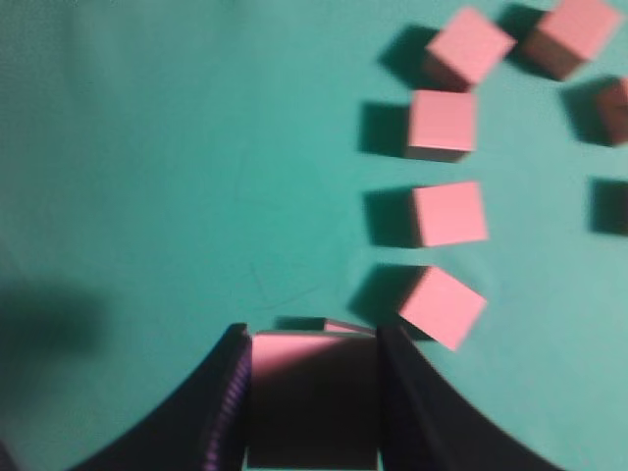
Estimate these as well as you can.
Q: Measure the width of the cube @ (444, 308) from the image. Measure in inches.
A: 1.3 in.
Q: Need depth of the cube @ (444, 308) from the camera. Measure in inches.
A: 9.4 in.
